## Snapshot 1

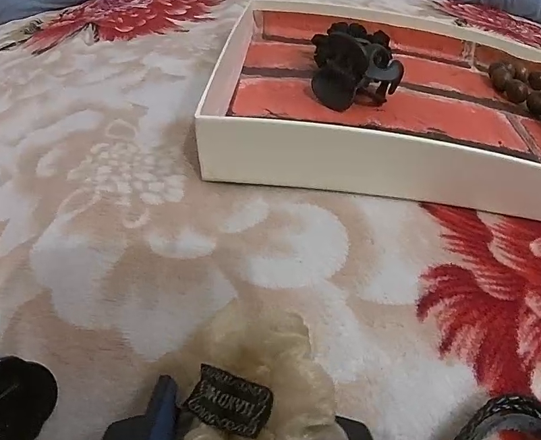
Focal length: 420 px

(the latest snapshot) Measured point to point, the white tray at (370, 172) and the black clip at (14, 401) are 160 mm apart.
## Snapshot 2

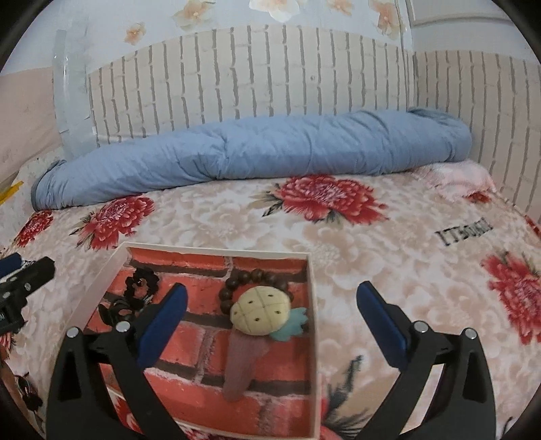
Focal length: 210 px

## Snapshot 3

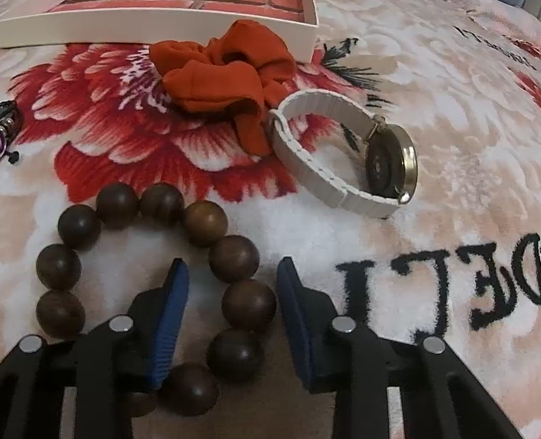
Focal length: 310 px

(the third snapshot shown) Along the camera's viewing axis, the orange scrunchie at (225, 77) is 141 mm out.
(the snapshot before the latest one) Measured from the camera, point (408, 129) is 556 mm away.
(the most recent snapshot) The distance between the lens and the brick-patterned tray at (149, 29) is 198 mm.
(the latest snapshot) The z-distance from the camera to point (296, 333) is 85 mm.
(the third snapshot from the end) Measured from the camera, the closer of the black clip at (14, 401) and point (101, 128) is the black clip at (14, 401).
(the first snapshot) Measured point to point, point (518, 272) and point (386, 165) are 75 mm apart.
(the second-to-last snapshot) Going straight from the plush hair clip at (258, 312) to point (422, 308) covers 223 mm.
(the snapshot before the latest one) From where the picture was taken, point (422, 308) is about 212 mm away.
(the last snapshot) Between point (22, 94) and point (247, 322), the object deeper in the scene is point (22, 94).
